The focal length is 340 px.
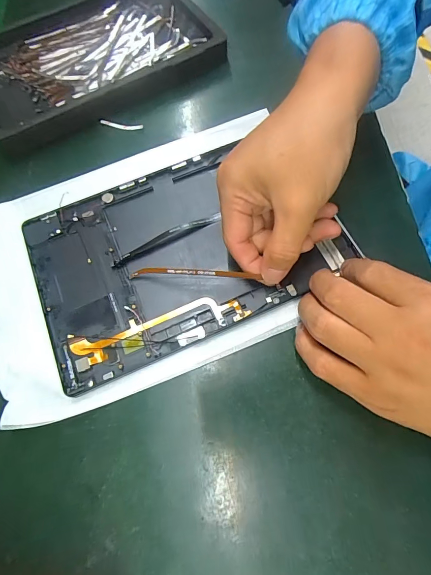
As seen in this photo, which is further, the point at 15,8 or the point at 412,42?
the point at 15,8

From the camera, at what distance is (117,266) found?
271 millimetres

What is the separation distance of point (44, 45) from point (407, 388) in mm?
454

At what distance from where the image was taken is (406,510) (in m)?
0.207

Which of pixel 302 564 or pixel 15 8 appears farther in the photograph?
pixel 15 8

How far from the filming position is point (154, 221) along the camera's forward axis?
0.287 m

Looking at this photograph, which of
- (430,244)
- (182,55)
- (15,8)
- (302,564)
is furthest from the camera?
(15,8)

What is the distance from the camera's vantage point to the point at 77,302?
26.2 cm

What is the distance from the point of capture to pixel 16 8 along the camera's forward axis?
421 mm

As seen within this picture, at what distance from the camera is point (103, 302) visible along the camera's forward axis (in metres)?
0.262

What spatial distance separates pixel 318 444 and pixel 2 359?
22.1cm

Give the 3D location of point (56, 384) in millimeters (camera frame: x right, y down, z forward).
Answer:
(-109, 67, 237)

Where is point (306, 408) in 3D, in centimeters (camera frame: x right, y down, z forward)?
(6.1, 8.1, 22.9)

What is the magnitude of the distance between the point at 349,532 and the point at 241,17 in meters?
0.505

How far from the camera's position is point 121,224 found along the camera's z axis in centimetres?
28.8

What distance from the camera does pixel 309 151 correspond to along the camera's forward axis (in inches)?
7.92

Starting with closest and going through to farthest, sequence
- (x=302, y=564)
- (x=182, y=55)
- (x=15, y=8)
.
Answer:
(x=302, y=564)
(x=182, y=55)
(x=15, y=8)

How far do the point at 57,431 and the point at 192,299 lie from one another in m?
0.129

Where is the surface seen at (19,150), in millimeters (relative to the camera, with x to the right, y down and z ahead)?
(-178, -125, 312)

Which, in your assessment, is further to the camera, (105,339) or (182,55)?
(182,55)

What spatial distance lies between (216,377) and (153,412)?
0.158 feet

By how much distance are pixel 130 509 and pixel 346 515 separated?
13.2 centimetres

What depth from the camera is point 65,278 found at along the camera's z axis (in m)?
0.270
